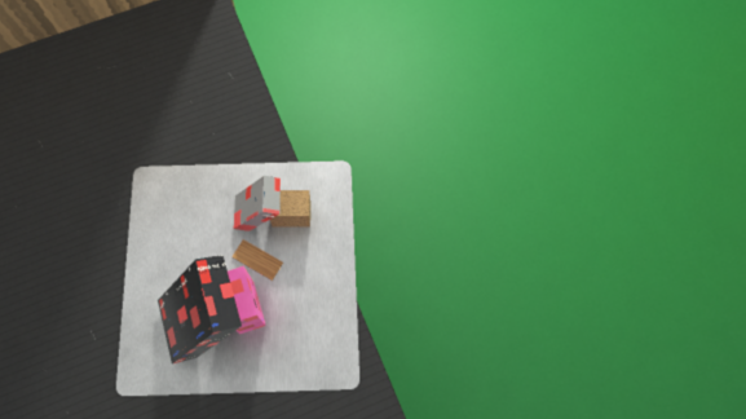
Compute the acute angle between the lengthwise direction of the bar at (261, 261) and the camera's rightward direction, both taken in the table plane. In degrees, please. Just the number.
29

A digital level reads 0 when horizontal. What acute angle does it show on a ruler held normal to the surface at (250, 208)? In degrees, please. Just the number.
30

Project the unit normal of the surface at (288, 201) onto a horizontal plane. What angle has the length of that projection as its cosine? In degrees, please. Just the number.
90

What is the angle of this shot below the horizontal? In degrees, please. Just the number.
73

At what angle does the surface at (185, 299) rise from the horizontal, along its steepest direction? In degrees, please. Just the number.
60

